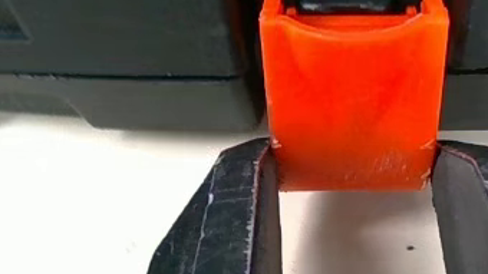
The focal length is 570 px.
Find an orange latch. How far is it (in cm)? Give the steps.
Position in the image: (352, 81)
Edge pixels: (266, 91), (441, 89)
Span in the image = sqrt((441 - 266)^2 + (91 - 89)^2) = 175 px
Real span ≈ 2.7 cm
Distance = focal length * real span / span in the image = 570 * 2.7 / 175 = 8.8 cm
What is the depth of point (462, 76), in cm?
9.3
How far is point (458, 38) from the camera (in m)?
0.085
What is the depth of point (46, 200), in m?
0.126
